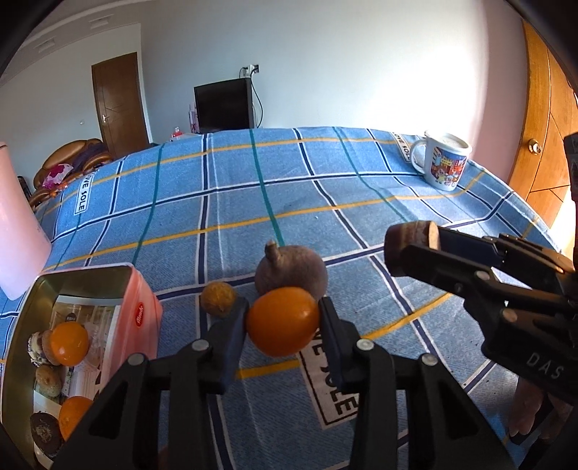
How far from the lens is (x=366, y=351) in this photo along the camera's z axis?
7.2 centimetres

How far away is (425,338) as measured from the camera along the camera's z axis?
0.133 metres

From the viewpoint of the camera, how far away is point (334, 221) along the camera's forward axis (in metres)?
0.241

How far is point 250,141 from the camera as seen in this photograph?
0.326 metres

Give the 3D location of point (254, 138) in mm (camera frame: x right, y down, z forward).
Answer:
(-47, -179, 329)

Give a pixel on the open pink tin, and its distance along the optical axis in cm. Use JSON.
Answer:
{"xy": [143, 314], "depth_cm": 12.3}

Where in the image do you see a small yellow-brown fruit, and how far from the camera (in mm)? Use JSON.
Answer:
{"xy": [217, 299], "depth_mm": 142}

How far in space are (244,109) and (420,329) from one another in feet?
5.279

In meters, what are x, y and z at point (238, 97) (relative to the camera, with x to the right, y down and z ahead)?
(-0.309, -1.056, 1.275)

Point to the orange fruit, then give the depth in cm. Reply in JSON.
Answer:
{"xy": [283, 321], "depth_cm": 10.0}

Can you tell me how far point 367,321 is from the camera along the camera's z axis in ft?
0.493

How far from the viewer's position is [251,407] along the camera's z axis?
105mm

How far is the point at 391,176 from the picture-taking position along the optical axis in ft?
1.122

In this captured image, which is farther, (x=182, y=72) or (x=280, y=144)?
(x=182, y=72)

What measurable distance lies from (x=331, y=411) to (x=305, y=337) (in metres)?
0.057

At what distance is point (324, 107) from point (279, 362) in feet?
4.488

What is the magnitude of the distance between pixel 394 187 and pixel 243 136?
257 millimetres

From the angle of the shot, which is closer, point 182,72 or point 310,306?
point 310,306

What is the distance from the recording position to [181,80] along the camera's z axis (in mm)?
1862

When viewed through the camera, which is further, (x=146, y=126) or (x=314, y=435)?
(x=146, y=126)
